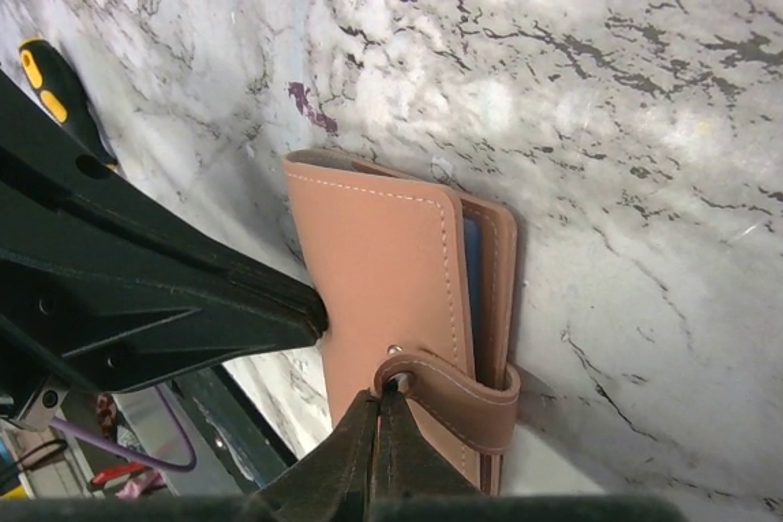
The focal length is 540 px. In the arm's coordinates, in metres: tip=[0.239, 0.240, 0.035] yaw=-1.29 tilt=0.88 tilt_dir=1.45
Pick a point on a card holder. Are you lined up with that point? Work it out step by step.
Card holder: pixel (379, 231)
Where the gripper would land if lowered vertically: (443, 367)
Gap right in the picture: about -0.005 m
Gap up in the picture: about 0.046 m
Picture right, in the arm's axes = (cos(yaw), sin(yaw)) = (cos(-1.29), sin(-1.29)) = (0.277, -0.961)
Picture up, in the arm's axes = (-sin(yaw), cos(yaw)) = (0.961, 0.277)
Move = gap right * picture right + gap up * picture up = -0.005 * (0.277, -0.961) + 0.046 * (0.961, 0.277) = (0.043, 0.018) m
Target = tip + move = (0.239, 0.240) + (0.043, 0.018) = (0.282, 0.258) m
Length of the move = sqrt(0.043^2 + 0.018^2) = 0.047 m
Lined up (within 0.02 m)? 0.047 >= 0.02, so no
